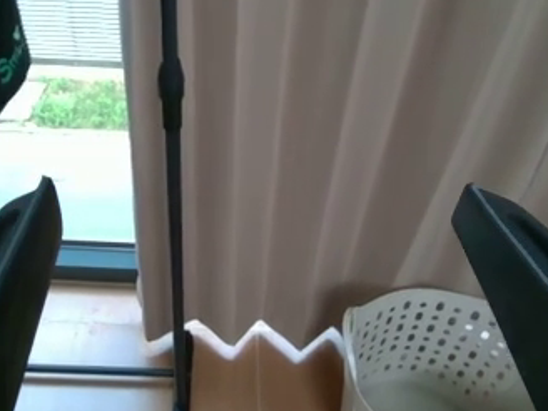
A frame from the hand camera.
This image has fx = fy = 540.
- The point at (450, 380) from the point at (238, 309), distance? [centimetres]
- I get 52.0 centimetres.
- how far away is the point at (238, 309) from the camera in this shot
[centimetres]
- Its depth is about 126.7 centimetres.
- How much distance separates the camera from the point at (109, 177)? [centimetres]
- About 143.1 centimetres.
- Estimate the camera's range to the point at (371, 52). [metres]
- Its depth is about 0.859 metres.
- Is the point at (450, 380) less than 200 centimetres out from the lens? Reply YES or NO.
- YES
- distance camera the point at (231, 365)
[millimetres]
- Maybe 1343 millimetres.
